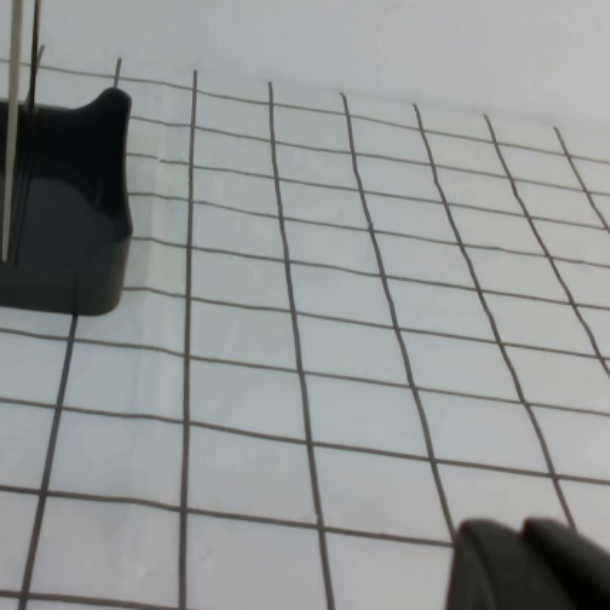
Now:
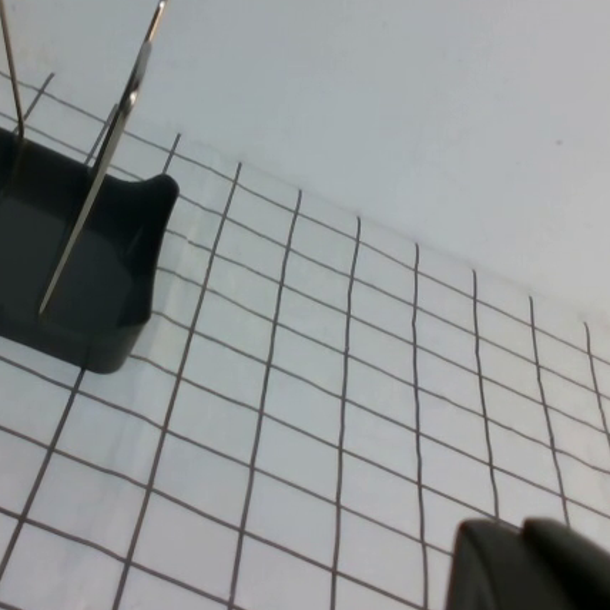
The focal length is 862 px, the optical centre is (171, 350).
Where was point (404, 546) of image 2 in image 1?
[504, 412]
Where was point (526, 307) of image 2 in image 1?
[553, 137]
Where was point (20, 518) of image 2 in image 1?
[40, 492]
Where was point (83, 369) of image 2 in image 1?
[75, 316]
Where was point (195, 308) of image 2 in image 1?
[187, 224]
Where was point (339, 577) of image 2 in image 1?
[441, 465]
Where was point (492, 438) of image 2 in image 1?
[564, 275]
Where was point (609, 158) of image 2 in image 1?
out of view
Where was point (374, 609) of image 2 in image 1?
[492, 490]
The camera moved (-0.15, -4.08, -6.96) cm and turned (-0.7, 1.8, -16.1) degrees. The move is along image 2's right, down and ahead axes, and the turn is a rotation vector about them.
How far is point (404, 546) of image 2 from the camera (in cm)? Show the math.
In image 1: (504, 412)
Lens distortion: small
Without the rotation = (504, 412) rotated by (0.7, -1.8, 16.1) degrees = (445, 486)
Parallax in y = 486 - 546 = -60 px
Pixels from centre = 486 - 350 = 136 px
Depth = (focal length * move down - pixels from centre * move ahead) / parallax = (862 * (-4.08) - 136 * (-6.96)) / (-60) = (-3516.96 - (-946.56)) / (-60) = -2570.4 / (-60) = 42.8 cm
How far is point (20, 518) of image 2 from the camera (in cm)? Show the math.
In image 1: (40, 492)
Lens distortion: small
Without the rotation = (40, 492) rotated by (0.7, -1.8, 16.1) degrees = (-20, 436)
Parallax in y = 436 - 518 = -82 px
Pixels from centre = 436 - 350 = 86 px
Depth = (focal length * move down - pixels from centre * move ahead) / parallax = (862 * (-4.08) - 86 * (-6.96)) / (-82) = (-3516.96 - (-598.56)) / (-82) = -2918.4 / (-82) = 35.6 cm
